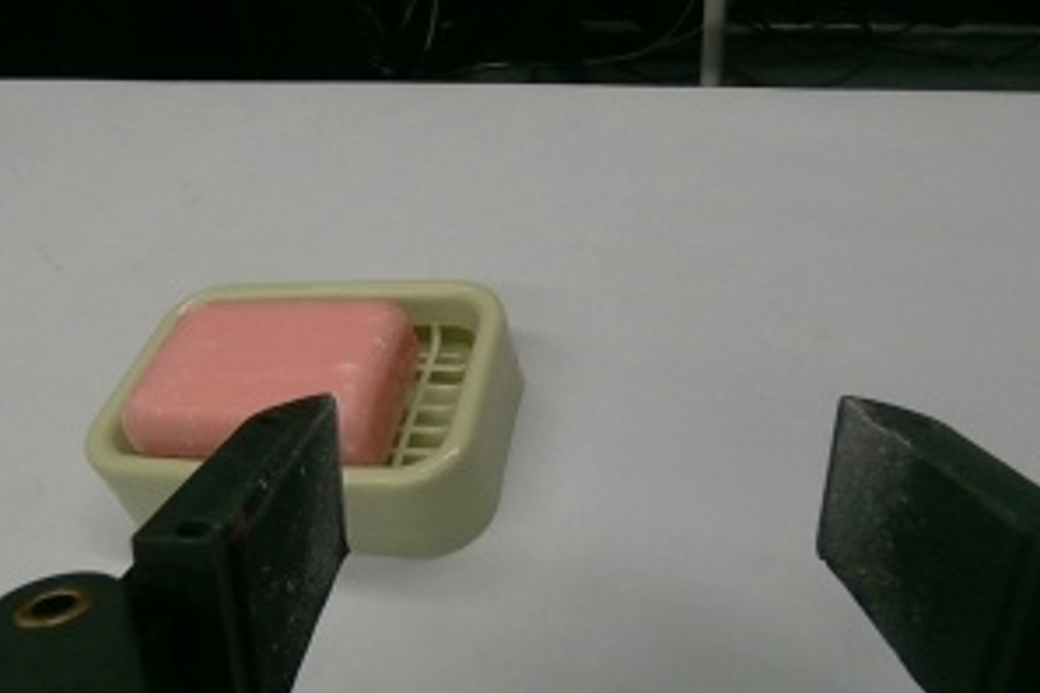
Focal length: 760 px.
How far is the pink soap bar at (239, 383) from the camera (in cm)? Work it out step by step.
True span ≈ 7.9 cm
Endpoints: (138, 383), (407, 383)
Apparent span = 407 − 138 = 269 px
Distance from the camera = focal length × true span / apparent span = 760 × 7.9 / 269 = 22.3 cm
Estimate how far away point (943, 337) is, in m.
0.246
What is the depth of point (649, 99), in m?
0.374
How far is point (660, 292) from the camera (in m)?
0.279
